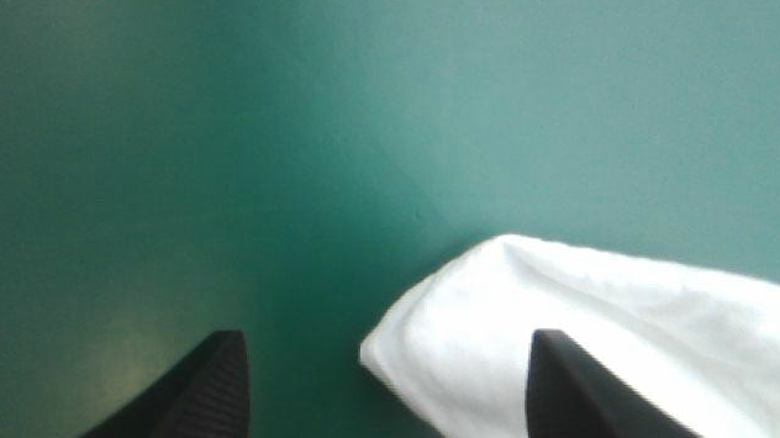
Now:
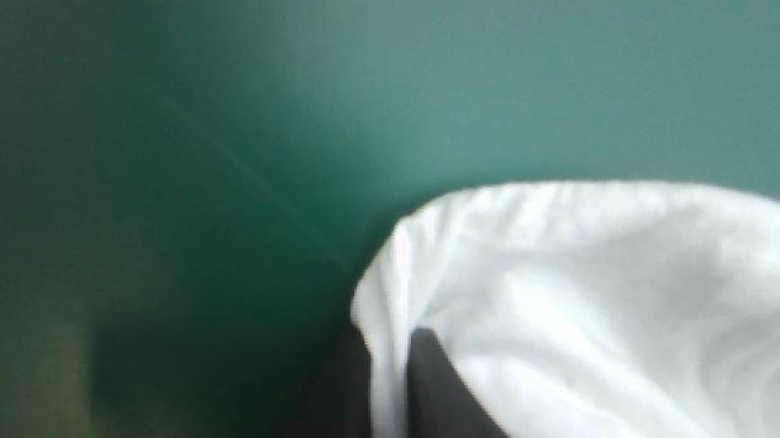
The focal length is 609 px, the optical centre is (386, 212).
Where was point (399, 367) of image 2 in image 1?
moved
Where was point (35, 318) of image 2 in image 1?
[238, 271]
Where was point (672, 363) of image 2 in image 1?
[698, 357]
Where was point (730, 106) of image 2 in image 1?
[753, 167]
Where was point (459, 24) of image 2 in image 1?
[552, 92]
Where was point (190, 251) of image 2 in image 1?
[347, 235]
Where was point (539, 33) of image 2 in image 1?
[610, 103]
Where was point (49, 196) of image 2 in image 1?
[259, 188]
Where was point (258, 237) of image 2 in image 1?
[395, 230]
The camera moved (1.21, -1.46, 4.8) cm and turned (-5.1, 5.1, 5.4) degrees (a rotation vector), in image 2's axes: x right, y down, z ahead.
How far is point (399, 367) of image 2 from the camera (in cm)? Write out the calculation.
Match in image 1: it moved, so can't triangulate
Estimated depth ≈ 10.8 cm
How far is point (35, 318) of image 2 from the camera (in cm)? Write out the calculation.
Match in image 1: (238, 271)
Lens distortion: small
Corrected for the turn = (238, 271) rotated by (5.1, -5.1, -5.4) degrees = (184, 234)
Disparity in x = 184 - 35 = 149 px
Pixels from centre = 184 - 386 = -202 px
Depth = (focal length × move right - pixels from centre × move ahead) / disparity = (609 × 1.21 - (-202) × 4.8) / 149 = (736.89 - (-969.6)) / 149 = 1706.49 / 149 = 11.5 cm
